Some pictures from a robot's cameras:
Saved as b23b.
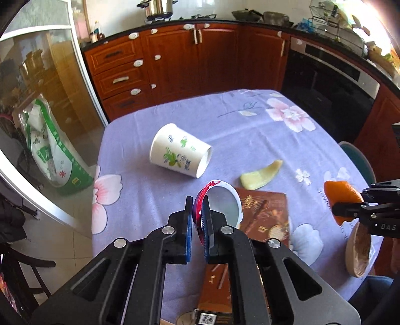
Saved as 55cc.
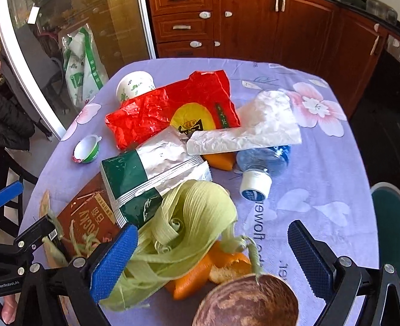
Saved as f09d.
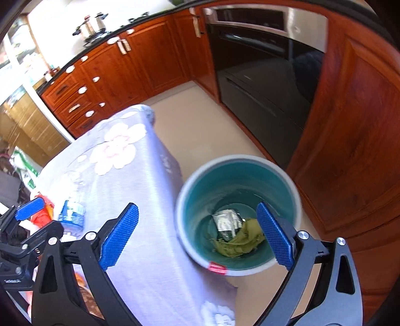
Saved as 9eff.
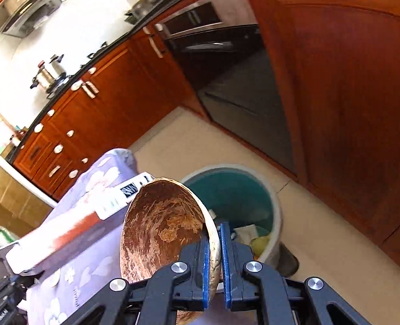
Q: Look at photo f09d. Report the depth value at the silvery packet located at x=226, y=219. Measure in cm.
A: 45.6 cm
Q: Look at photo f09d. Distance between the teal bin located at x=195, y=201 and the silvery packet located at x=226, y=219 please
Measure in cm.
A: 18.5 cm
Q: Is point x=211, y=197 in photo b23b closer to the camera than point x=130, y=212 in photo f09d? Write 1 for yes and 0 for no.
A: 0
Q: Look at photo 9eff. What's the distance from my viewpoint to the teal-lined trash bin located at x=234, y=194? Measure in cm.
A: 41.8 cm
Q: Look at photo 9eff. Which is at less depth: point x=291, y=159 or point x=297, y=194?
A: Point x=291, y=159
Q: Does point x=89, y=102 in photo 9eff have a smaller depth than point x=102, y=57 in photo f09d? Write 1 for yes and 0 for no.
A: 0
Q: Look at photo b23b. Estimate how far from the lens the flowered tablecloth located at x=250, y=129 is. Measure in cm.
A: 32.4 cm
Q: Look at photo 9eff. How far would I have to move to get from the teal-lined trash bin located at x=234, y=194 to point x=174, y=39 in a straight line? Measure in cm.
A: 61.3 cm
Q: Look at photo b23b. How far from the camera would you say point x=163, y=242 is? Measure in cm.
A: 6.6 cm
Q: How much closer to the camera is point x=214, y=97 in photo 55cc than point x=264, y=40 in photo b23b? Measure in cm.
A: 53.5 cm
